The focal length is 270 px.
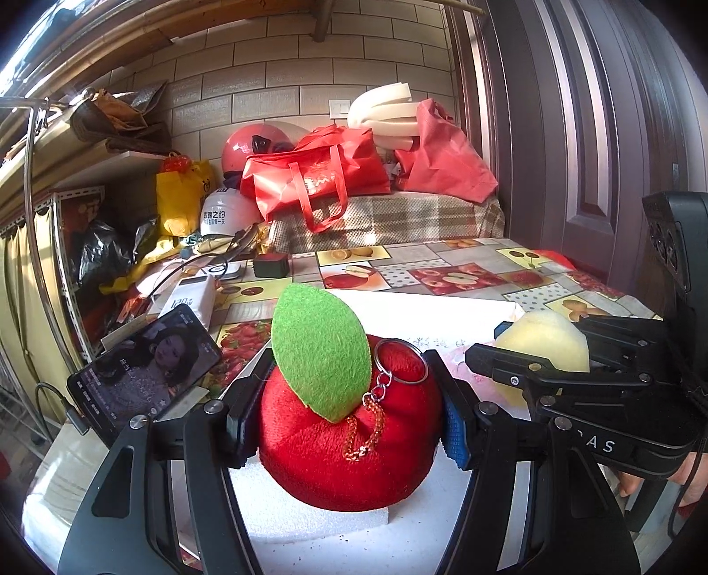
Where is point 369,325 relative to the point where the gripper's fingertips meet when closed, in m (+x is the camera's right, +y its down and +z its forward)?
(0.023, 0.008, 0.195)

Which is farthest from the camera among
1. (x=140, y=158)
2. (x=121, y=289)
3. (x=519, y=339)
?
(x=121, y=289)

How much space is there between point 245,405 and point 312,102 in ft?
3.72

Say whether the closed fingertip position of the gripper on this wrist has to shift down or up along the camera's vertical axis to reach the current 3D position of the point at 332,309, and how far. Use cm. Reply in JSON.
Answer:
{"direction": "up", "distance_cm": 2.8}

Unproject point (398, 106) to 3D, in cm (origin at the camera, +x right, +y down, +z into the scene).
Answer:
(15.0, -57.0, 70.2)

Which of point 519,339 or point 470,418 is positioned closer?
point 470,418

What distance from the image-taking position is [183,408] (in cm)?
19.2

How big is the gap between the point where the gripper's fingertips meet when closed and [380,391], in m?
0.05

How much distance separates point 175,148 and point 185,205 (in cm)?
39.0

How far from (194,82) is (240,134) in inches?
18.45

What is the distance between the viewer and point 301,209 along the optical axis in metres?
0.72

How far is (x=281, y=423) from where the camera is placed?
0.250 feet

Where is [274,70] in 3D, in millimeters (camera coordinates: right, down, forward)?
(-305, -886, 809)

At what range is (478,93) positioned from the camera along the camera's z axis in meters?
0.74

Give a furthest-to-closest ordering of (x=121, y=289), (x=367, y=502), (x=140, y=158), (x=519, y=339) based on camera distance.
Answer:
(x=121, y=289) > (x=140, y=158) > (x=519, y=339) > (x=367, y=502)

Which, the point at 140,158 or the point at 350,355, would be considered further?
the point at 140,158

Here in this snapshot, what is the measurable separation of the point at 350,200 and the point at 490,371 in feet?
2.21

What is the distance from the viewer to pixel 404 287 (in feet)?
1.46

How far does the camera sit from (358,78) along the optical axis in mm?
877

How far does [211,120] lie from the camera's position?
839 mm

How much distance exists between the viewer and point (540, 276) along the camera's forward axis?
45.2cm

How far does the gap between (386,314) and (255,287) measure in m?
0.27

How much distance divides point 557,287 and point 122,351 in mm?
637

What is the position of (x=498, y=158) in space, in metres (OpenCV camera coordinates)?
(0.524, -0.465, 0.781)

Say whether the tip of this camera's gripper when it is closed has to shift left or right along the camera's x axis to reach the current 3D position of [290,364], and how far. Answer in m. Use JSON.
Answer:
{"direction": "left", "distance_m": 0.018}

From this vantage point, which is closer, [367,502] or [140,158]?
[367,502]

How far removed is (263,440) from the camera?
0.07 metres
